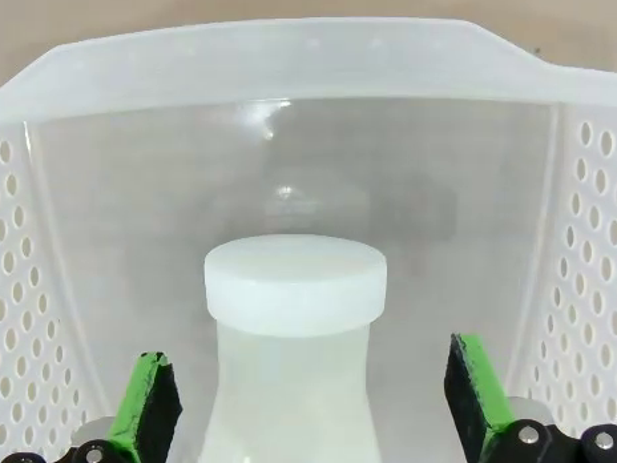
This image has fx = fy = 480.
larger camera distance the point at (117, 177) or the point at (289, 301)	the point at (117, 177)
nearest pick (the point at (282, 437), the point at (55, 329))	the point at (282, 437)
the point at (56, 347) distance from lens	6.7 in
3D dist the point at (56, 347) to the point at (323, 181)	4.9 in
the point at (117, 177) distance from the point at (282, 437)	3.9 in
